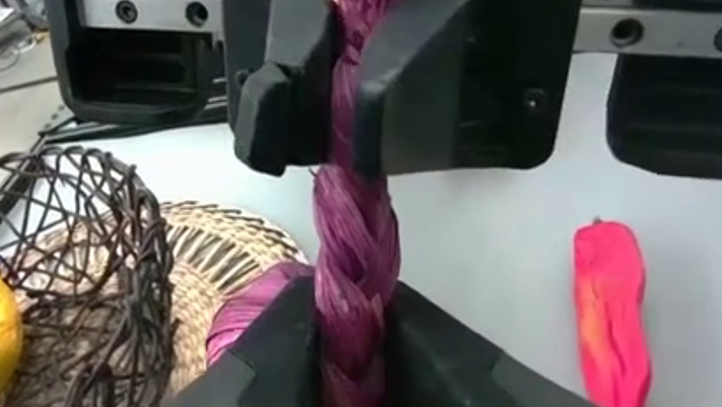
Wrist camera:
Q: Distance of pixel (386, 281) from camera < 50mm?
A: No
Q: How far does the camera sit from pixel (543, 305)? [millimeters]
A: 342
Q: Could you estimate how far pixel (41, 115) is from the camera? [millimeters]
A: 2632
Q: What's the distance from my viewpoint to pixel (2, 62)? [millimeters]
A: 3341
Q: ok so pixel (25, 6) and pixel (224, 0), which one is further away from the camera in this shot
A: pixel (25, 6)
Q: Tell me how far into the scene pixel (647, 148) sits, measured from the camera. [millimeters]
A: 141
